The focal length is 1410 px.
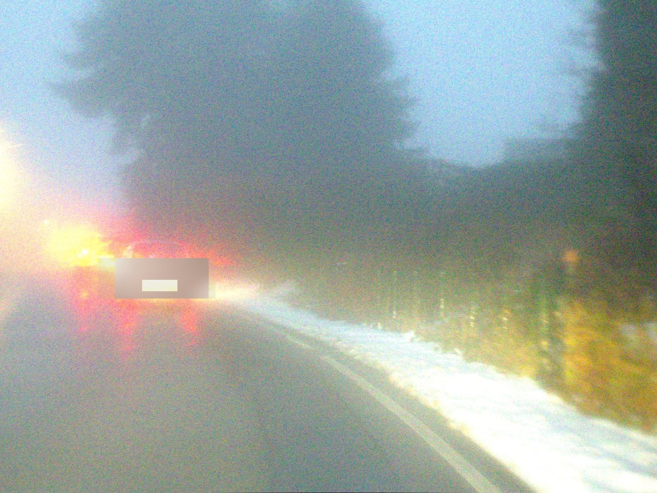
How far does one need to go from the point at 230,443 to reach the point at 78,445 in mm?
1090

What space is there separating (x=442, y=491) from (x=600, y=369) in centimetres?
357

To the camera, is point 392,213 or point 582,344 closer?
point 582,344

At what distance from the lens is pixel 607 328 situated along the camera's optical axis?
11.2 meters

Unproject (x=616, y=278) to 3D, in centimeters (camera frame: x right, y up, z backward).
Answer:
(235, -26, -1152)

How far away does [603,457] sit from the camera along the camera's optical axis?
9183 millimetres

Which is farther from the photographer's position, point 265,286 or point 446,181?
point 265,286

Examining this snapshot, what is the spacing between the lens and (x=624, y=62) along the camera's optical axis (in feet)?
43.6

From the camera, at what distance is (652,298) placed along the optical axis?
35.0 feet

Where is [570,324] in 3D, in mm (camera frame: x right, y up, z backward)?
(2073, -660, -12035)

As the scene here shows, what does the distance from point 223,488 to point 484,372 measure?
6.38 meters

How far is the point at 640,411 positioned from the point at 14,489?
480 cm

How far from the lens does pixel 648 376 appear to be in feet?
34.1

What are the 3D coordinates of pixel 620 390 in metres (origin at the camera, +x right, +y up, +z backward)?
(2.32, -1.13, -11.17)

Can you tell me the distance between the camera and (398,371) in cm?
1464

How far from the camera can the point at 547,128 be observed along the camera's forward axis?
13.4 m

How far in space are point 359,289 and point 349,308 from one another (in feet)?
8.09

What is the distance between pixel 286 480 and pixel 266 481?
0.17 meters

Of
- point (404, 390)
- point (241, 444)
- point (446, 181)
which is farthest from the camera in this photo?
point (446, 181)

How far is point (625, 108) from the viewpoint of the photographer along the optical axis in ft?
44.8

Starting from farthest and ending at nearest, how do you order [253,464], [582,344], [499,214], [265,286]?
1. [265,286]
2. [499,214]
3. [582,344]
4. [253,464]

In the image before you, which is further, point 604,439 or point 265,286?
point 265,286

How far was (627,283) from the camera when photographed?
11233 mm
